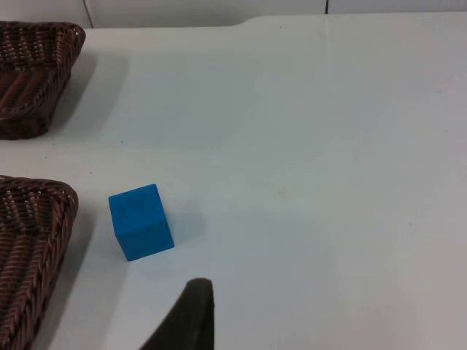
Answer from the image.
1. Does the blue cube measure wider than 3 cm across? Return JSON.
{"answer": true}
2. Depth estimate for the blue cube, please. (in cm) Roughly is fine. Return JSON.
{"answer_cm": 42}
